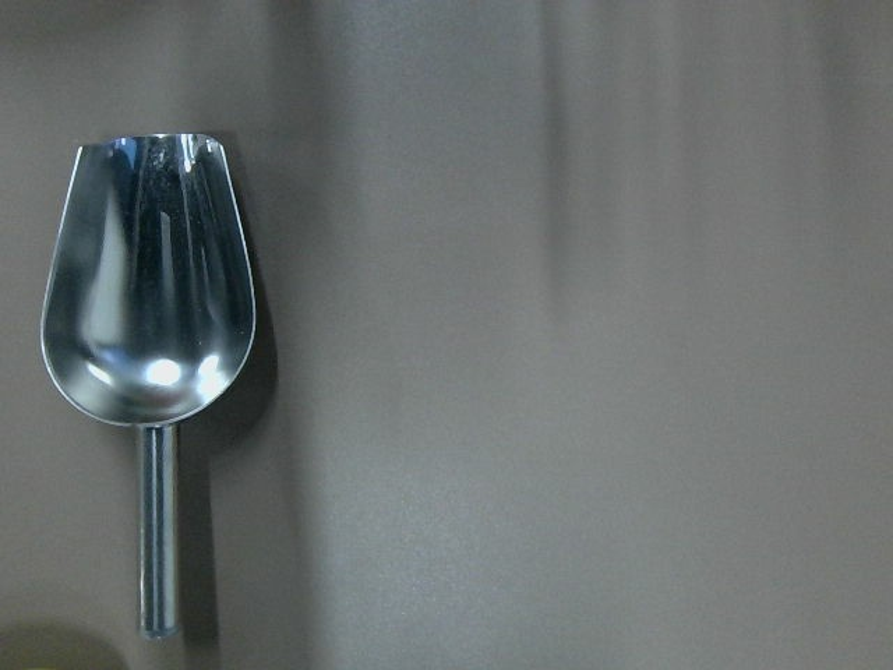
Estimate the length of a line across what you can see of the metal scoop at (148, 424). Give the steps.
Real size ≈ 22.7 cm
Opposite edges: (148, 136), (148, 637)
Size in pixels = 637 - 136 = 501 px
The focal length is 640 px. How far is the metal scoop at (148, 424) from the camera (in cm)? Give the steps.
Distance from the camera = focal length * real size / size in pixels = 640 * 22.7 / 501 = 29.0 cm
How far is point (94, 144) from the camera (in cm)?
30.1
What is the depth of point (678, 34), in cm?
33.4
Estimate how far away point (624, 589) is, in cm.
34.2
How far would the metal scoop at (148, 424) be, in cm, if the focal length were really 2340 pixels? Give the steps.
Distance from the camera = focal length * real size / size in pixels = 2340 * 22.7 / 501 = 106.0 cm
